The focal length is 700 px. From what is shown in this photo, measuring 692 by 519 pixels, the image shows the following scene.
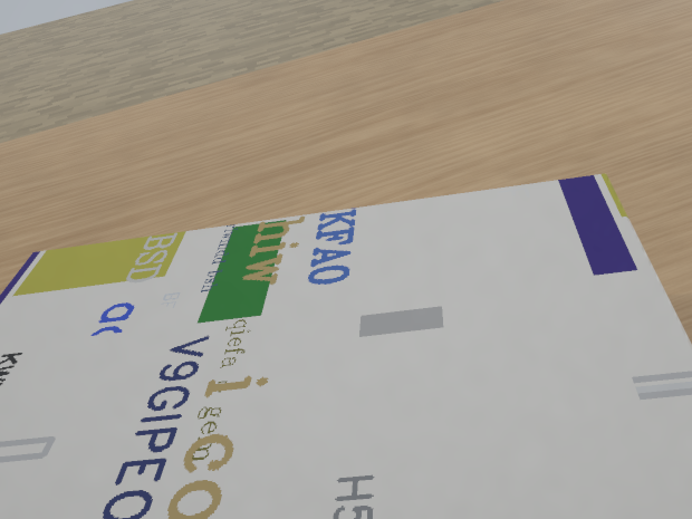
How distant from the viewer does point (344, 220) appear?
20.5 cm

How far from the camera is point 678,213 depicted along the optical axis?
255mm

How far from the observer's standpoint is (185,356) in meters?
0.168

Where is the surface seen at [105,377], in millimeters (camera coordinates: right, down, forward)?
(-56, 28, 168)

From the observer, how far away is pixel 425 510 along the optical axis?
12.0cm

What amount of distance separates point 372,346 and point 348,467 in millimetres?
33

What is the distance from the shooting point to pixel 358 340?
16.0 cm

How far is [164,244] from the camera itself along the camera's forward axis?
8.46 inches

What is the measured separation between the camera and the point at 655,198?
0.267 metres

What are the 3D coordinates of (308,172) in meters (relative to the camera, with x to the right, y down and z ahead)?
(-0.018, -0.043, 0.345)

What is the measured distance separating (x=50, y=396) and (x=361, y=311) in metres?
0.075

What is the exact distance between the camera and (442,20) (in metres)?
0.505

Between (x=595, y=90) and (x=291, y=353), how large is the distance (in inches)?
10.41

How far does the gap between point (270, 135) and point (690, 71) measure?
8.82 inches

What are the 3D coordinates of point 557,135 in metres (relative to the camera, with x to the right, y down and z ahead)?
(0.099, -0.058, 0.325)

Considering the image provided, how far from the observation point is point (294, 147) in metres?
0.372
